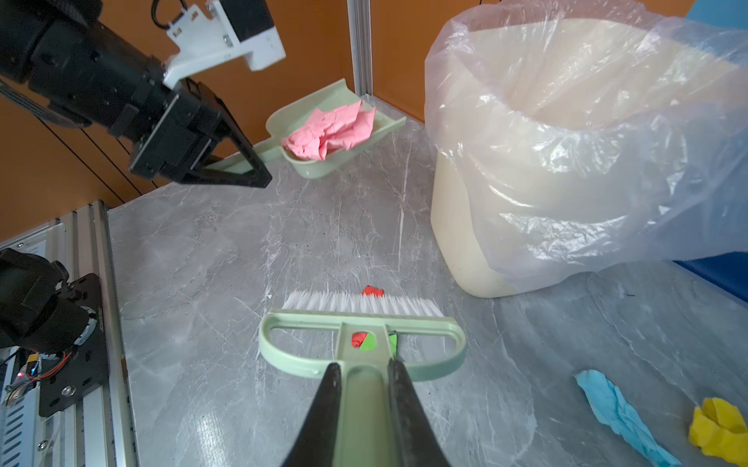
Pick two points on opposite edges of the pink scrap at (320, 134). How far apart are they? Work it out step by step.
Physical span ≈ 10.2 cm
Edges: (287, 149), (374, 110)
Span in pixels = √((374 - 287)² + (149 - 110)²) = 95 px
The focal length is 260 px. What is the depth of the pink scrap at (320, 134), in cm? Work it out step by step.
Distance from the camera = focal length × physical span / span in pixels = 260 × 10.2 / 95 = 27.9 cm
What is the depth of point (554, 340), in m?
0.343
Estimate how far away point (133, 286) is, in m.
0.439
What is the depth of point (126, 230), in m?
0.518
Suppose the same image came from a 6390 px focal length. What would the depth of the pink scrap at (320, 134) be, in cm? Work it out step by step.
Distance from the camera = focal length × physical span / span in pixels = 6390 × 10.2 / 95 = 686.1 cm
